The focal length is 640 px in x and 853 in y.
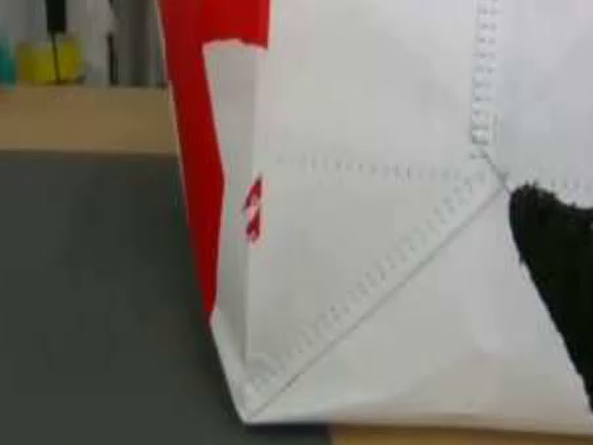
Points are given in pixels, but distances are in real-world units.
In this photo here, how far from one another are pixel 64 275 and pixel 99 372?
0.10m

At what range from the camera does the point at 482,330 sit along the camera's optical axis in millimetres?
300

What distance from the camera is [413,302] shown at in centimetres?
29.3

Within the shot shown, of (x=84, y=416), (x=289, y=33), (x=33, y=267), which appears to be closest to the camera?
(x=289, y=33)

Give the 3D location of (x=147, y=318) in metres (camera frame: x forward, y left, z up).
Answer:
(0.388, 0.093, -0.045)

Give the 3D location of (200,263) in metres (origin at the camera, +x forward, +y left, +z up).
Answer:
(0.322, 0.049, -0.015)

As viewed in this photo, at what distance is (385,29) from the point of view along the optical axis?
0.27m

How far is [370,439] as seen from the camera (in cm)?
32.2

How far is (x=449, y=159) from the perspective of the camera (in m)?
0.28

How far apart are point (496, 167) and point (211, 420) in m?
0.16

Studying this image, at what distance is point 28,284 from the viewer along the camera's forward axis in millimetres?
403

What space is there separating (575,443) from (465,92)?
0.15m

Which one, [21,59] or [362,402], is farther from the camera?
[21,59]

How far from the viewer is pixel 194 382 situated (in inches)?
13.45

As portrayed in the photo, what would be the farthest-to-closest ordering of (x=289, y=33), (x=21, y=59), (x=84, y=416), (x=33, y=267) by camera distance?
1. (x=21, y=59)
2. (x=33, y=267)
3. (x=84, y=416)
4. (x=289, y=33)

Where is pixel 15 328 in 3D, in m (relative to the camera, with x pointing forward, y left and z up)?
(0.361, 0.168, -0.048)

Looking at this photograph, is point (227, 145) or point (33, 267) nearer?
point (227, 145)

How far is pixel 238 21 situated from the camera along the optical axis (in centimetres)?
27.0

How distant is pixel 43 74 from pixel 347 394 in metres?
0.90

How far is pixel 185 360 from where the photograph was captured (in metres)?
0.36

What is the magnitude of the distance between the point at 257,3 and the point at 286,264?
8.6 centimetres

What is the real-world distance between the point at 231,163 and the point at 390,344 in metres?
0.09

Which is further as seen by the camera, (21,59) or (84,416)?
(21,59)
